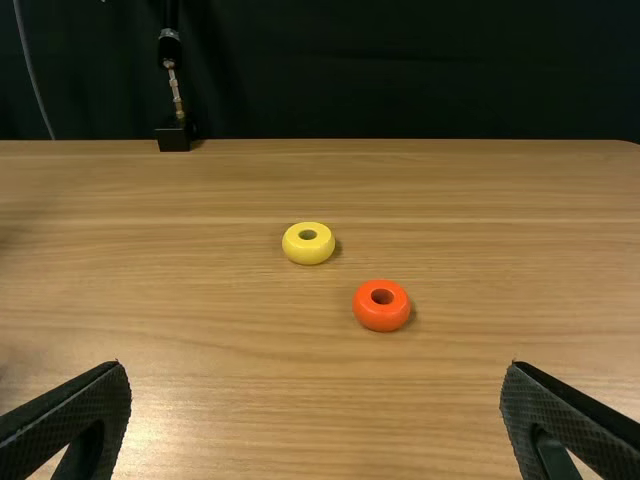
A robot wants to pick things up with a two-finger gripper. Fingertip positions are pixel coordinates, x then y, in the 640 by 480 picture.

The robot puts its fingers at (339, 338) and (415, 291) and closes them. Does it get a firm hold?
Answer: Yes

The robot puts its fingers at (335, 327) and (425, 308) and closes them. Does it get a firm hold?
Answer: Yes

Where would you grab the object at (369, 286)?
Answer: [[339, 306], [422, 319]]

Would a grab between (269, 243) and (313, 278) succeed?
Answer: No

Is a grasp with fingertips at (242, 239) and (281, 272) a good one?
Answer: No

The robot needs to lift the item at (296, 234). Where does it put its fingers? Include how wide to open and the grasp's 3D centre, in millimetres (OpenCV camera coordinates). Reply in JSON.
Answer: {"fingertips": [[271, 250], [344, 248]], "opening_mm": 69, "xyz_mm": [-5, 7, 367]}

